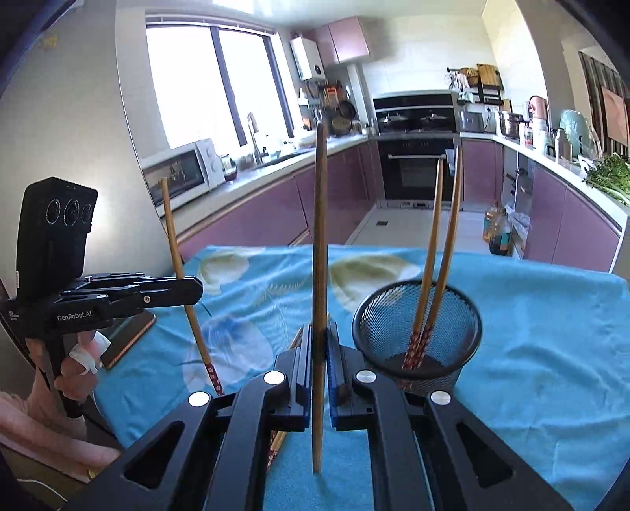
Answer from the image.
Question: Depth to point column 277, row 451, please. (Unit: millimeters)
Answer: 170

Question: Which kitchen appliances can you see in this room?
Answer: A microwave and a built-in oven

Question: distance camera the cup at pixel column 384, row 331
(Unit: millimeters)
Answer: 186

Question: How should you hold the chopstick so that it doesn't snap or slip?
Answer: Gently but securely, near its middle

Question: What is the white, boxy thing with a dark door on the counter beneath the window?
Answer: A microwave

